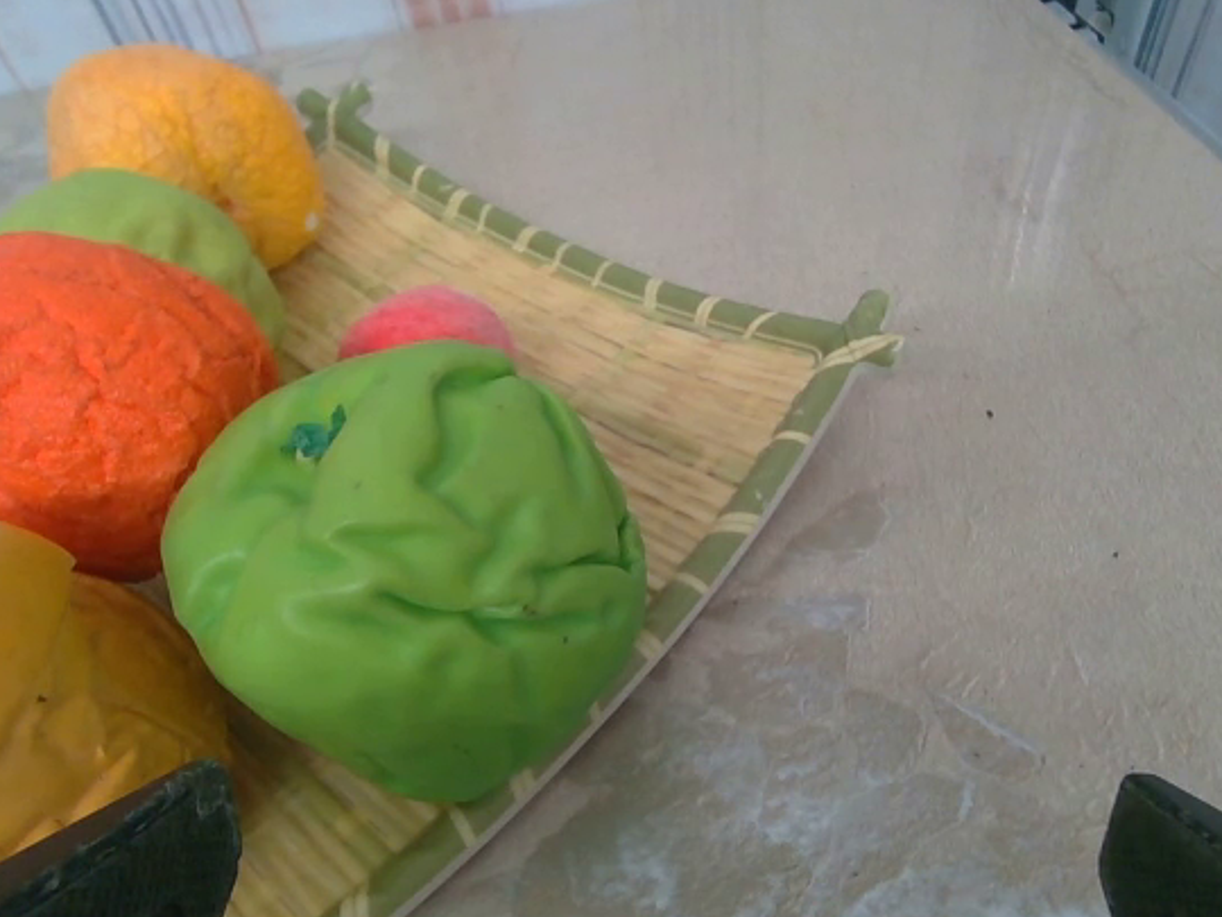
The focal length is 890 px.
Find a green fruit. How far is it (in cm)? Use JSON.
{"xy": [408, 567], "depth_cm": 11.6}
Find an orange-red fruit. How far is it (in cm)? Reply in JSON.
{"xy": [91, 386], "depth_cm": 13.4}
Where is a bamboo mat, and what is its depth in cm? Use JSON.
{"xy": [713, 363], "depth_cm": 21.6}
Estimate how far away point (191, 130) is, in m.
0.22
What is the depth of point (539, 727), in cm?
13.7
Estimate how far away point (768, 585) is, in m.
0.19
